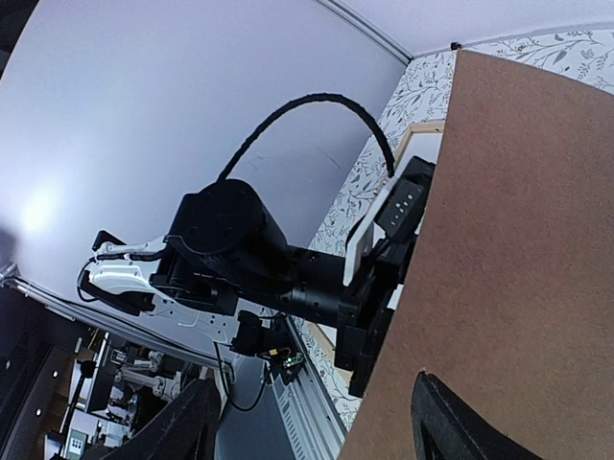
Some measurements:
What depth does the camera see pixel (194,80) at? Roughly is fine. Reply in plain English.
The camera is separated from pixel (194,80) by 67cm.
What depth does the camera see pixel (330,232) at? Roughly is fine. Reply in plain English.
The camera is separated from pixel (330,232) by 75cm.
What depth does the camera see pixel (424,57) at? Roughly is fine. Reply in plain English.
The camera is separated from pixel (424,57) by 69cm.
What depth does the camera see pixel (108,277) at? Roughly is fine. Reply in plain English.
The camera is separated from pixel (108,277) by 35cm.
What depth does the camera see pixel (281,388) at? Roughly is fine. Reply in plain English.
The camera is separated from pixel (281,388) by 63cm.
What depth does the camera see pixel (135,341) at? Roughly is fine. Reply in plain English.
The camera is separated from pixel (135,341) by 79cm.
